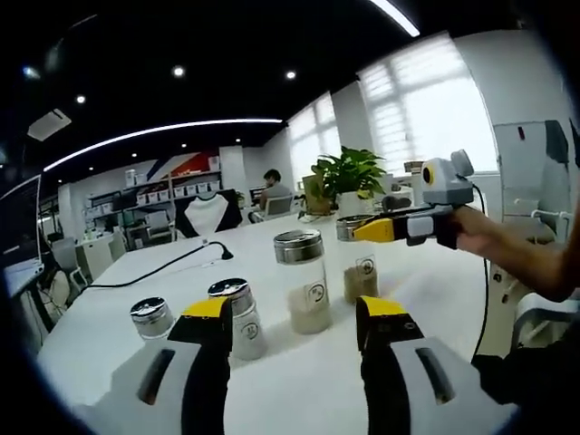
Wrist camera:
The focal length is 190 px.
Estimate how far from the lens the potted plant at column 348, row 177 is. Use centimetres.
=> 86.6 centimetres, roughly.
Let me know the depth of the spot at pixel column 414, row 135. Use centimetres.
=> About 185.5 centimetres.
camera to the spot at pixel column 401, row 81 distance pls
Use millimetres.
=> Maybe 1726 millimetres.
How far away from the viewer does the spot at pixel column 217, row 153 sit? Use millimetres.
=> 4843 millimetres from the camera.
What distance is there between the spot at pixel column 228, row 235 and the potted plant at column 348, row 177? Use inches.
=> Roughly 26.3 inches.
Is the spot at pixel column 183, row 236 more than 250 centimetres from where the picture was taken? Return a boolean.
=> false
